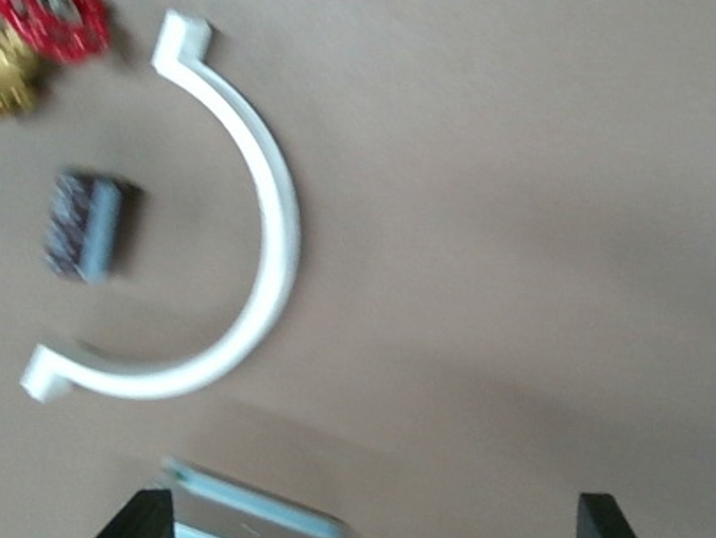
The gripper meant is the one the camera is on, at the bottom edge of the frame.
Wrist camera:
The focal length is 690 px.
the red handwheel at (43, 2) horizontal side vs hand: left
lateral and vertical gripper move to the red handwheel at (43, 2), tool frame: left 14cm, up 16cm
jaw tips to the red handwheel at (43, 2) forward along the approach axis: 13cm
